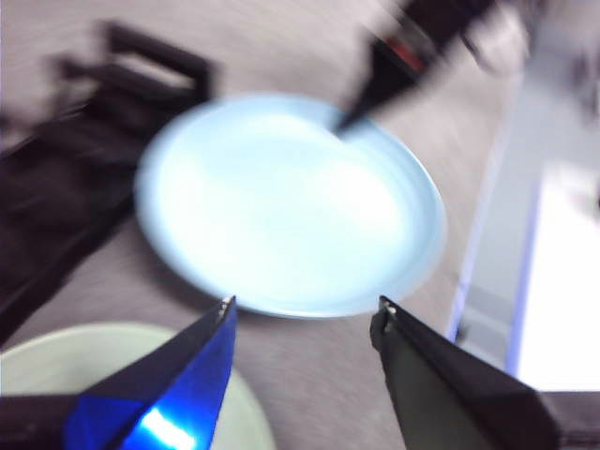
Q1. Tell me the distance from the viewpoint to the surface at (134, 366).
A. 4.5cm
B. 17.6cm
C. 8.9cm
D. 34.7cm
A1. C

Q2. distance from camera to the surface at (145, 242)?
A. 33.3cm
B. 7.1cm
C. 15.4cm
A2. A

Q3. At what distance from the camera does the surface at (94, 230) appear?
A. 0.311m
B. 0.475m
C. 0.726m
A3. A

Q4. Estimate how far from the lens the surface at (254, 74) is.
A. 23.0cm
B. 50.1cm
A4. B

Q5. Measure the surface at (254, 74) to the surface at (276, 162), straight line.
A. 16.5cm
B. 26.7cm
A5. A

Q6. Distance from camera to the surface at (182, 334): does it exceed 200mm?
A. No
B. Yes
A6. A

